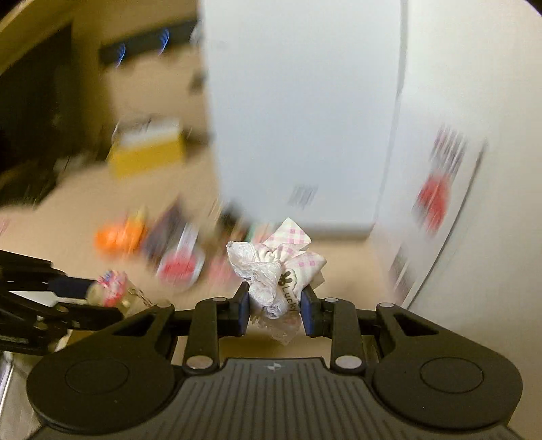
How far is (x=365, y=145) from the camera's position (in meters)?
0.265

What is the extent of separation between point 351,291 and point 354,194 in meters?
0.117

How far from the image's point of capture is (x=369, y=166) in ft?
0.908

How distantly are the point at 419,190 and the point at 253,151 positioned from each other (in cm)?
18.9

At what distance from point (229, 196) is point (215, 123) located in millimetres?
99

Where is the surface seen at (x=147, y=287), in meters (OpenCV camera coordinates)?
(-0.163, 0.080, 0.296)

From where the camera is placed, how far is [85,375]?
0.040 meters

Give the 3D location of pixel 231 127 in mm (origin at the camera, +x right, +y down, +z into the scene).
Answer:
(-48, -114, 279)

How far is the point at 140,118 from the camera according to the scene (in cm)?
65.7

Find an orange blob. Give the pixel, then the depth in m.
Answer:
(119, 237), 0.331 m

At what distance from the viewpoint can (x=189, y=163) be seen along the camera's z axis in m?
0.575

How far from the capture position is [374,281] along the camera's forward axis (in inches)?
11.49

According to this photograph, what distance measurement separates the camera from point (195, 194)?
46.2 centimetres

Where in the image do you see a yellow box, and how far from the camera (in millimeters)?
(146, 152), 536 millimeters

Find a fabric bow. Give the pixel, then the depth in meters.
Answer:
(279, 271), 0.126 meters

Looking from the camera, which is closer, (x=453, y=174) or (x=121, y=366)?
(x=121, y=366)

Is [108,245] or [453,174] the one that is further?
[108,245]

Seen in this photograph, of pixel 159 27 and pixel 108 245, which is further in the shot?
pixel 159 27

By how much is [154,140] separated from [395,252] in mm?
554

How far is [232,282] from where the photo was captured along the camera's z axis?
0.303 metres
